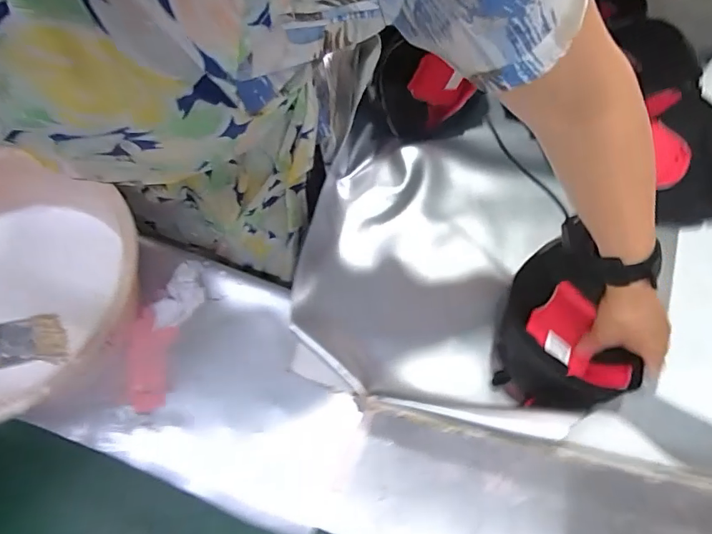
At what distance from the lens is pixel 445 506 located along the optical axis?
512 mm

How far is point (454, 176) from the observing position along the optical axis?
670mm

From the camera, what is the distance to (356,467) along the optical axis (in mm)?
521

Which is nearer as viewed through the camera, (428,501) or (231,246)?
(428,501)

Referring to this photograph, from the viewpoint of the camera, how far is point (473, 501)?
517 mm

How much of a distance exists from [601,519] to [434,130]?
1.793 ft

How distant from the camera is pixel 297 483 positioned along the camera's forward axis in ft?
1.676

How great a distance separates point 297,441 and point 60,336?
0.270m

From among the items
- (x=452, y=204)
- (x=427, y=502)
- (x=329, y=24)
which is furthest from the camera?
(x=452, y=204)

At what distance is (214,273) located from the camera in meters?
0.603

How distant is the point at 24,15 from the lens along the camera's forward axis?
212 mm

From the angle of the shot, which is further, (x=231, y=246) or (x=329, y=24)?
(x=231, y=246)

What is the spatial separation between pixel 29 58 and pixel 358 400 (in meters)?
0.451

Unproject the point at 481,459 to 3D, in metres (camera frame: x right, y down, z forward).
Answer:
(0.144, 0.222, 0.534)

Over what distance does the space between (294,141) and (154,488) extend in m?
0.469

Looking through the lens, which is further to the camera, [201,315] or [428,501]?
[201,315]

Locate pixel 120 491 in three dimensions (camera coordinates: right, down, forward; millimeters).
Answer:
(-297, 284, 584)

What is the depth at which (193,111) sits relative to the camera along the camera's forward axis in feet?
0.940

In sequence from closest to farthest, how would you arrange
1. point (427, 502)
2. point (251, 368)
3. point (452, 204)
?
point (427, 502), point (251, 368), point (452, 204)

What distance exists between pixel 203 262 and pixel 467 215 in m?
0.365

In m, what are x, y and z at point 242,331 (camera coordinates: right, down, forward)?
(-0.143, 0.081, 0.582)

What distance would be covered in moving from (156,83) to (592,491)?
1.933 ft

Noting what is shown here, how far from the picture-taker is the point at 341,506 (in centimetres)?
50.3
